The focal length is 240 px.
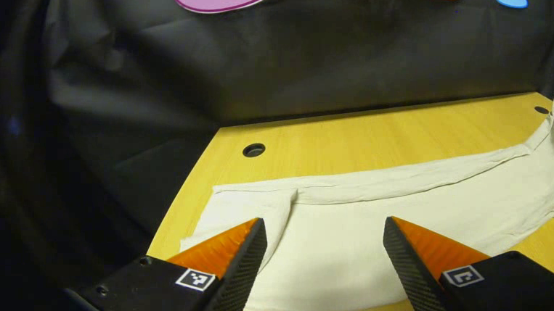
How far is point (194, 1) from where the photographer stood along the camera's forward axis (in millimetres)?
344

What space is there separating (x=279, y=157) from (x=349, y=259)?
0.912 feet

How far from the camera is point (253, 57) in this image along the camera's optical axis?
0.444 meters

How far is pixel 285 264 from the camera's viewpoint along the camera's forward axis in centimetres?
25.9

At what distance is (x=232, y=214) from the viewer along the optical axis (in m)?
0.358

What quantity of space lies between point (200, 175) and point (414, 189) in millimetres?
409

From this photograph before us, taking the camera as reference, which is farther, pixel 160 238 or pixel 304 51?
pixel 304 51

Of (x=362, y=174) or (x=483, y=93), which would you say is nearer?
(x=362, y=174)

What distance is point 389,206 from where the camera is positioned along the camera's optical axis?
0.957 ft

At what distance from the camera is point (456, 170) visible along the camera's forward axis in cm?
29.6

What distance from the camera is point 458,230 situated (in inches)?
8.53

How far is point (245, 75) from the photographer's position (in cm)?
47.8

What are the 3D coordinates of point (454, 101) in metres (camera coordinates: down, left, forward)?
(-0.155, -0.480, 0.485)

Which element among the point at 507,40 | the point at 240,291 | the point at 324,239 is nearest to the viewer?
the point at 240,291

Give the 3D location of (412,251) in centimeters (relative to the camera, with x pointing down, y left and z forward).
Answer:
(5.9, -6.3, 9.4)

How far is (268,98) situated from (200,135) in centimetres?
23.9

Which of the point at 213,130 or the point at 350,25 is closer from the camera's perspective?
the point at 350,25

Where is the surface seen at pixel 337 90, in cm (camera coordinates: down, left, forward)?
(-16.9, -13.5, 49.7)

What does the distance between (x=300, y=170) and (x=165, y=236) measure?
0.920 ft

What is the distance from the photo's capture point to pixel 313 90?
0.503 metres

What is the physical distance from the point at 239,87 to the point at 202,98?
10.6cm

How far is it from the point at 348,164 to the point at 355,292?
25.6cm

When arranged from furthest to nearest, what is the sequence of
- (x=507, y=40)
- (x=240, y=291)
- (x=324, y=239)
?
1. (x=507, y=40)
2. (x=324, y=239)
3. (x=240, y=291)
